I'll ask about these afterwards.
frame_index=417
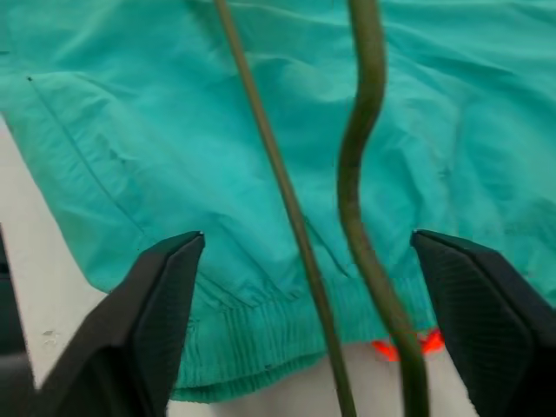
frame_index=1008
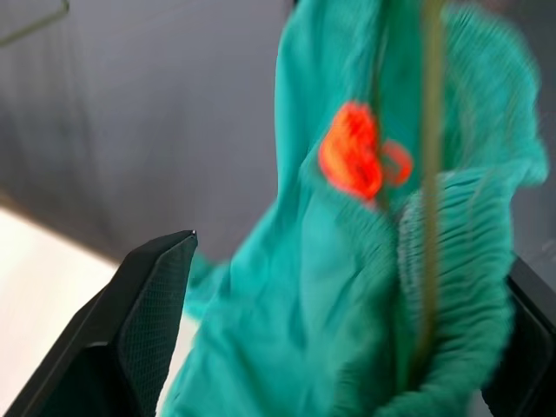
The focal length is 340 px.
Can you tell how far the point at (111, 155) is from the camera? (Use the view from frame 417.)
About 0.145 m.

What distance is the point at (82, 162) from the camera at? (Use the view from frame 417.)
About 0.146 m.

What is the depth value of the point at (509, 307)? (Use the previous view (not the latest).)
About 0.063 m.

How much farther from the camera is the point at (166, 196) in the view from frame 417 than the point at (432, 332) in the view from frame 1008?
0.068 m.

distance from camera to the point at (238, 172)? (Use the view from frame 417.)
About 0.154 m.

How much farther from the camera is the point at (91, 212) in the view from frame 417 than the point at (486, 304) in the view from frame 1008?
0.074 m.

